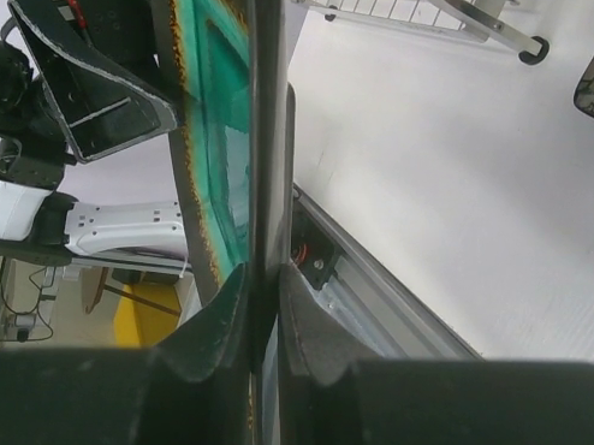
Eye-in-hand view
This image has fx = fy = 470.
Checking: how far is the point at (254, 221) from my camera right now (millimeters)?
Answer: 119 mm
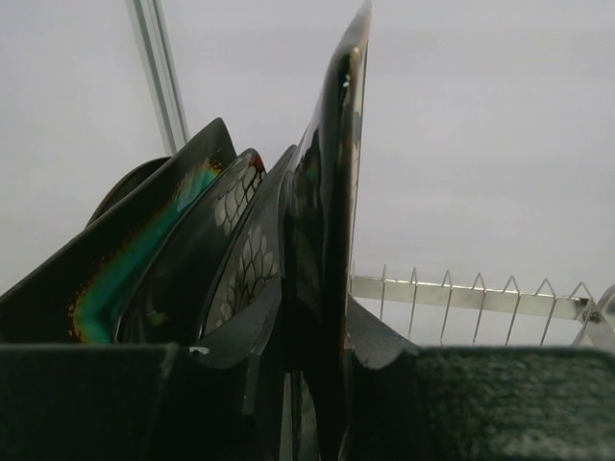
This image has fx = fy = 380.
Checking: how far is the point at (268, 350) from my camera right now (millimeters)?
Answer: 75 mm
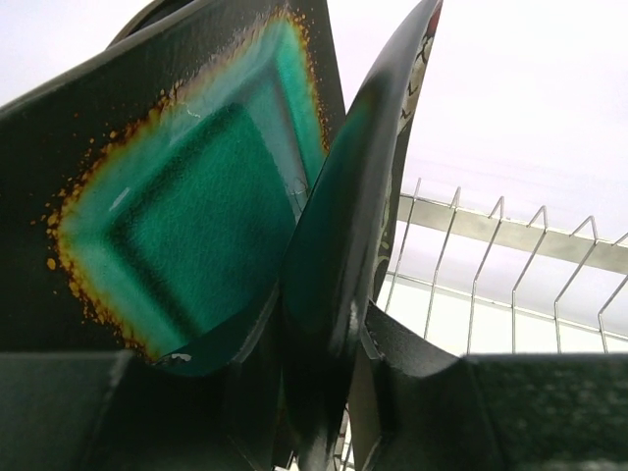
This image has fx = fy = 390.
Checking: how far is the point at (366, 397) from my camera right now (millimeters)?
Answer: 74 mm
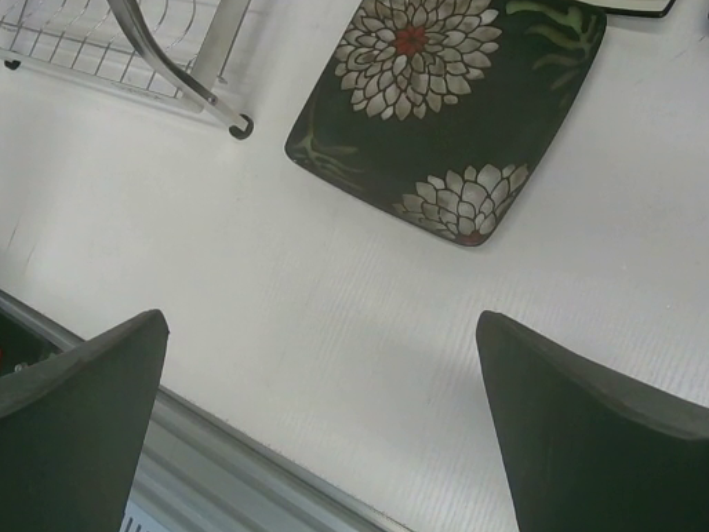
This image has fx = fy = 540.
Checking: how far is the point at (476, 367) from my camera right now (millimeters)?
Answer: 390 mm
